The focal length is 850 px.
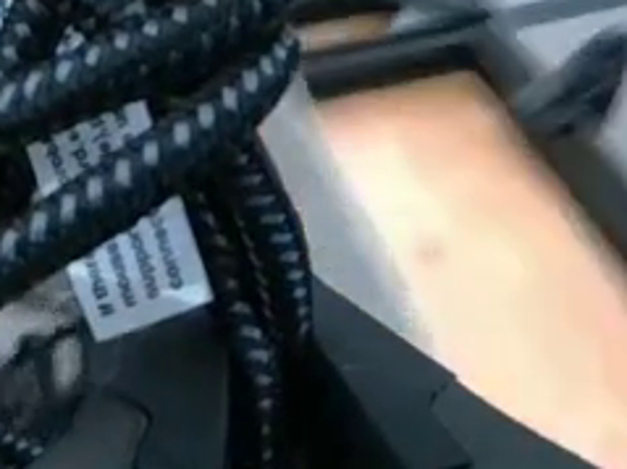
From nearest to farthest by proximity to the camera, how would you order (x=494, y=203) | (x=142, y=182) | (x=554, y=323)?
1. (x=142, y=182)
2. (x=554, y=323)
3. (x=494, y=203)

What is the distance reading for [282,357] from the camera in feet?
0.29

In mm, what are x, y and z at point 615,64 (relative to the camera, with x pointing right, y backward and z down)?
(128, -388, -74)

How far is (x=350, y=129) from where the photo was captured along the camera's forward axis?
392 mm

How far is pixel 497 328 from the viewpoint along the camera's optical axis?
0.33m

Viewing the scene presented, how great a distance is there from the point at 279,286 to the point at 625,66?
34.6 cm

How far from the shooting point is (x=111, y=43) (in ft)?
0.23

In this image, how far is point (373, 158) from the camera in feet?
1.25

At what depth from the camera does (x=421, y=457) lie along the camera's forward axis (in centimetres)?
6.6

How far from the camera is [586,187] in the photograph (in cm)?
36.4

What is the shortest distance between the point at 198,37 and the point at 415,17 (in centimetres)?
36.5

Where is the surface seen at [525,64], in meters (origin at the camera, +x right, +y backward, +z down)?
(0.094, -0.400, -0.077)

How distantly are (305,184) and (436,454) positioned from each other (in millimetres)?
222

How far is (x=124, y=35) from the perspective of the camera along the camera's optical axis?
71 mm

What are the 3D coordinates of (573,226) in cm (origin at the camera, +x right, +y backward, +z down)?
(10.2, -36.4, -0.4)

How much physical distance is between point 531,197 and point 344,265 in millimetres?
136

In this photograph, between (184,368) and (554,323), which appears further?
(554,323)

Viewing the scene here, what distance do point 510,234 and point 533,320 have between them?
0.04 m

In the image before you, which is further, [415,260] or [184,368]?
[415,260]

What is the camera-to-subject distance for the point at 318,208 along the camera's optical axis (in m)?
0.28

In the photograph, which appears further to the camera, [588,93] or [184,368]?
[588,93]

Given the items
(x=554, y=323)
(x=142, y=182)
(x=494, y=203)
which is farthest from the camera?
(x=494, y=203)
